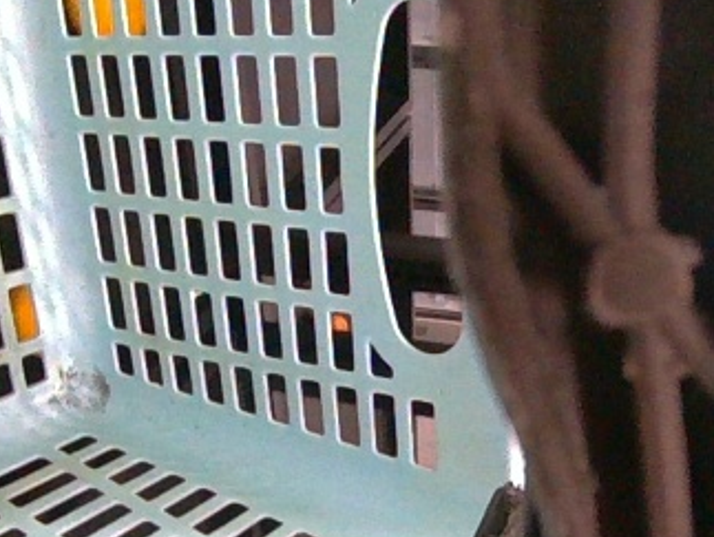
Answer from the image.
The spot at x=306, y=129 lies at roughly 28 cm from the camera.
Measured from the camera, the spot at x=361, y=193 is 28 cm away.
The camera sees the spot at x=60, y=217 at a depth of 35 cm.
